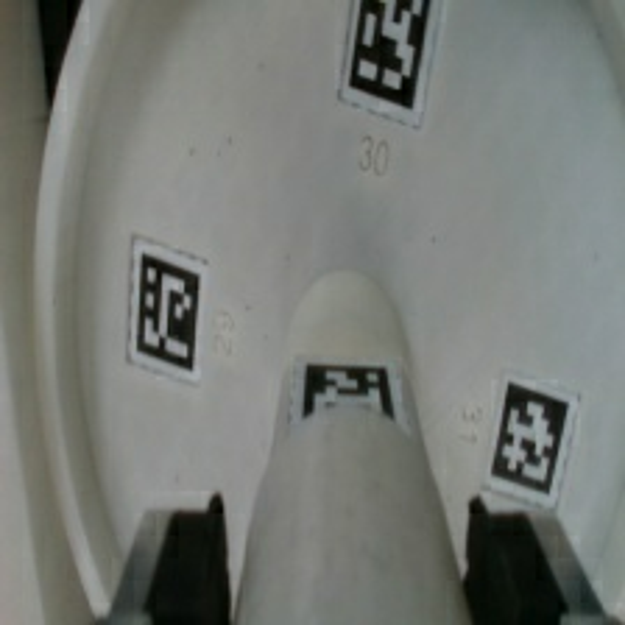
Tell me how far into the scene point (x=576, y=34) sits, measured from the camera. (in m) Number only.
0.12
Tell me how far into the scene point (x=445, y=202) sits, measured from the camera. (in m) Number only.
0.14
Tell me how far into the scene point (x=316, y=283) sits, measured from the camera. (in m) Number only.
0.15
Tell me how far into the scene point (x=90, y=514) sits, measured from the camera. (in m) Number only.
0.16
